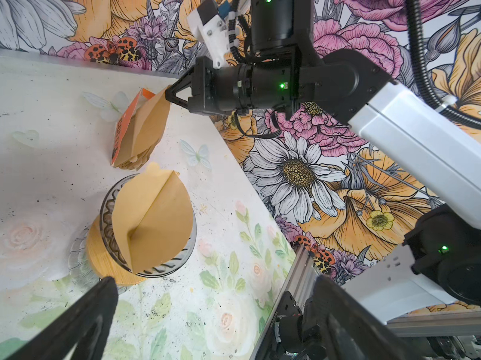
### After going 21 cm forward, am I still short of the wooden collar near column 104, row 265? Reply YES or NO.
NO

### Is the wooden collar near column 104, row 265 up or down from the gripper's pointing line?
Down

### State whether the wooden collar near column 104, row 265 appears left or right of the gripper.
Left

